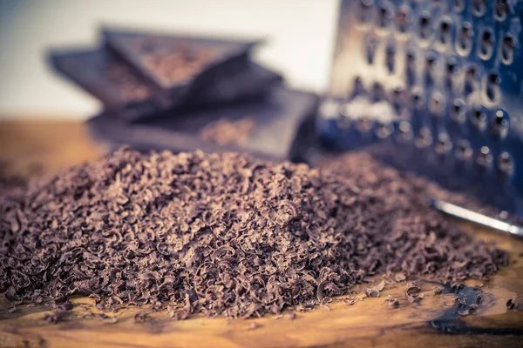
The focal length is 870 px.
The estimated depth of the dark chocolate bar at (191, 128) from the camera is 10.8 in.
